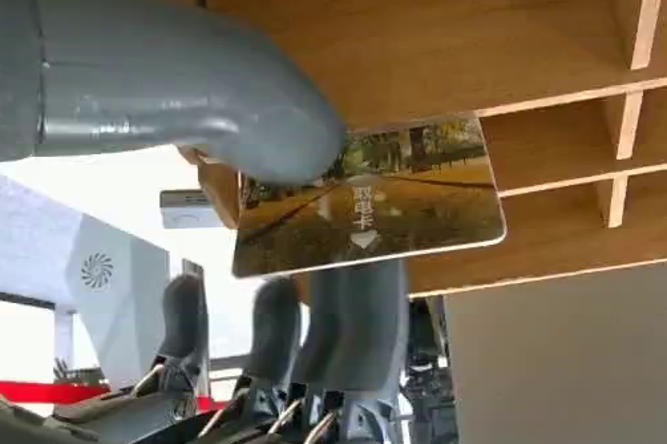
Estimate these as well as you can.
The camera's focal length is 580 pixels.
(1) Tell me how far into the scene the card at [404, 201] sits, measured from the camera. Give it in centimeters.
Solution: About 12.1 centimeters.
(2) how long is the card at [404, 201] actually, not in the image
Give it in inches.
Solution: 2.2 inches or so.
